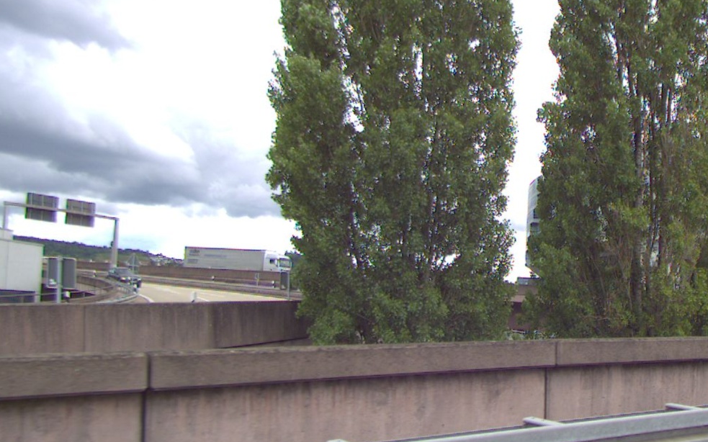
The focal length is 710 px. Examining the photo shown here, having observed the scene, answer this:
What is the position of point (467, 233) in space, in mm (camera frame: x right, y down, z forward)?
(2856, 283, 17597)

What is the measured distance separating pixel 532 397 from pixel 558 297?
14.8 m

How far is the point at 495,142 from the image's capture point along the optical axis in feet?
52.2

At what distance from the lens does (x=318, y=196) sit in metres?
15.8

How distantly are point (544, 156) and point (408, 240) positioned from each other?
23.4 feet

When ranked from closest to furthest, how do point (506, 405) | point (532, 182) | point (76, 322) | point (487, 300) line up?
point (506, 405), point (76, 322), point (487, 300), point (532, 182)

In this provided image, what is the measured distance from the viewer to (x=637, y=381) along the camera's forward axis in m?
5.91

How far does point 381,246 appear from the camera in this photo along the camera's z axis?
1486cm

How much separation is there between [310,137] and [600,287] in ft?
31.6

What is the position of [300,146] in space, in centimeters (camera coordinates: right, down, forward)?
(-107, -151, 1581)

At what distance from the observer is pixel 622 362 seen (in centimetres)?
581

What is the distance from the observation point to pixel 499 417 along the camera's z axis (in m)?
5.24

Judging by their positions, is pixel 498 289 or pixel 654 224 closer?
pixel 498 289

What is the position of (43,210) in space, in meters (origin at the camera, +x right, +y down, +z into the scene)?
(-33.48, -0.75, 85.32)

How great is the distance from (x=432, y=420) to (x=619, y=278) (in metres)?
16.9

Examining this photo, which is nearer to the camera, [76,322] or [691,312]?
[76,322]

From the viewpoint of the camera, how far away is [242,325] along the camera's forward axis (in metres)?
15.9

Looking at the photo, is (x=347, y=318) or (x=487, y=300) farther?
(x=487, y=300)

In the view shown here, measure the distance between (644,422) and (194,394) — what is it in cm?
272

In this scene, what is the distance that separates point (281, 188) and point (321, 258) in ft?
6.06

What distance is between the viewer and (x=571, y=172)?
63.2ft

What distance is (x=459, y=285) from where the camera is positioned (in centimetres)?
1593

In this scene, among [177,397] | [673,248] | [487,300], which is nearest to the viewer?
[177,397]
